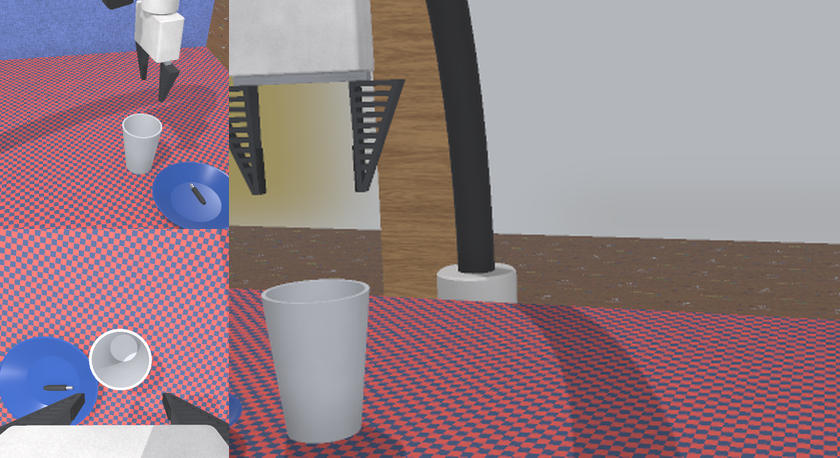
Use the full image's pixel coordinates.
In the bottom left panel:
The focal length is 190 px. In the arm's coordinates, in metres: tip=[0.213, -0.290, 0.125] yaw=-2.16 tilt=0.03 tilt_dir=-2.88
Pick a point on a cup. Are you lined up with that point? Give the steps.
Cup: pixel (120, 359)
Spot straight below the gripper: (127, 357)
Error right in the image: about -0.013 m
Error up in the image: about -0.003 m
Image right, in the arm's axes = (cos(yaw), sin(yaw)) = (cos(-2.16), sin(-2.16)) = (-0.556, -0.831)
Image up, in the arm's axes = (-sin(yaw), cos(yaw)) = (0.831, -0.556)
Move = error right * image right + error up * image up = -0.013 * (-0.556, -0.831) + (-0.003) * (0.831, -0.556) = (0.005, 0.012) m
Goal = tip + move = (0.213, -0.290) + (0.005, 0.012) = (0.218, -0.278) m
Distance to move = sqrt(0.005^2 + 0.012^2) = 0.013 m
Lined up (within 0.02 m)? 0.013 < 0.02, so yes
